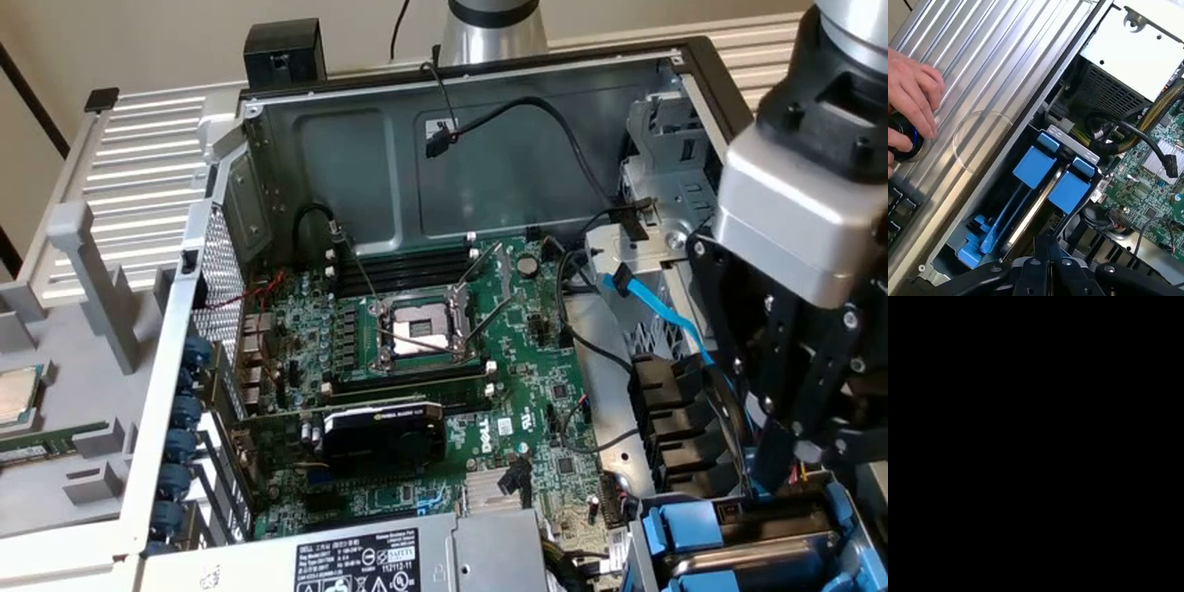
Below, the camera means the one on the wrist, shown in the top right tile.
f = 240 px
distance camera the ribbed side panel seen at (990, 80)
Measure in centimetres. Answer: Close to 35.2 centimeters.
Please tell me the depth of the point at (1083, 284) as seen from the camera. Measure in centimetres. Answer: About 8.8 centimeters.
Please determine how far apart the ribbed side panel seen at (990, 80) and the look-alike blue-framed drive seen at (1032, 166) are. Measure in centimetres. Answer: About 21.4 centimeters.
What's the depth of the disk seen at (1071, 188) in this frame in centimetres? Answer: Maybe 18.1 centimeters.
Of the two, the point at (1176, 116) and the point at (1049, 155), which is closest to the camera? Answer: Closer: the point at (1049, 155)
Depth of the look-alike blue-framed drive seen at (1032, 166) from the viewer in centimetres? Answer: The camera is 18.2 centimeters from the look-alike blue-framed drive seen at (1032, 166).
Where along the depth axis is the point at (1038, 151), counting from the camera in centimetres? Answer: Roughly 18.3 centimeters from the viewpoint.
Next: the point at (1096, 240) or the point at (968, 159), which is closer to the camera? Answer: It's the point at (1096, 240).
